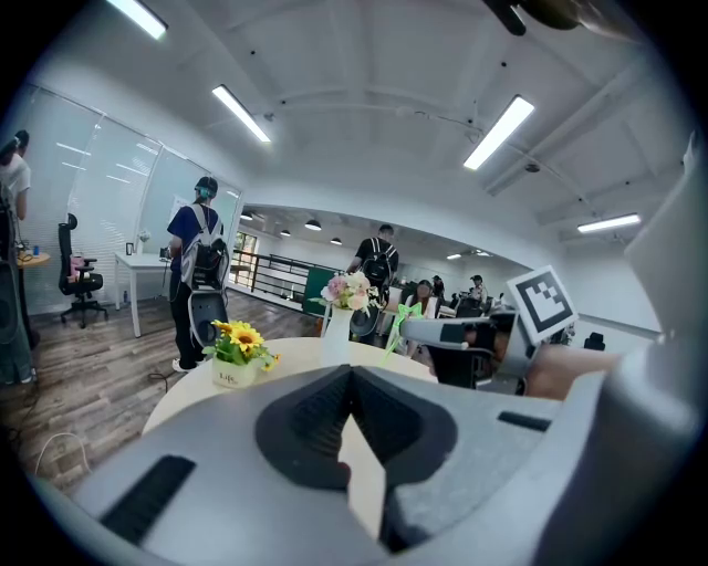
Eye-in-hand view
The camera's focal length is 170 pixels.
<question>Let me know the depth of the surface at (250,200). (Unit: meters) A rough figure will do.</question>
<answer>3.09 m.</answer>
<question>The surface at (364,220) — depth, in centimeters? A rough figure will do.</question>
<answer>298 cm.</answer>
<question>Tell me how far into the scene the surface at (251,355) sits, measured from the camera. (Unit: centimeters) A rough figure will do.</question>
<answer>38 cm.</answer>
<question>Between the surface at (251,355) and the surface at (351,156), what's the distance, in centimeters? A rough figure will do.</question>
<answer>357 cm.</answer>
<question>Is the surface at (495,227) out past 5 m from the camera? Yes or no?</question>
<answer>No.</answer>
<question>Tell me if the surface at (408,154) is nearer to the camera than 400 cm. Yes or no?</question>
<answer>Yes.</answer>
